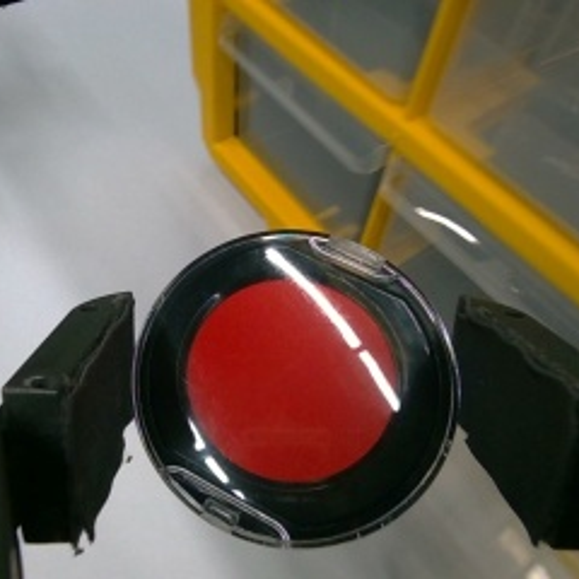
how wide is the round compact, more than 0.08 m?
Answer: No.
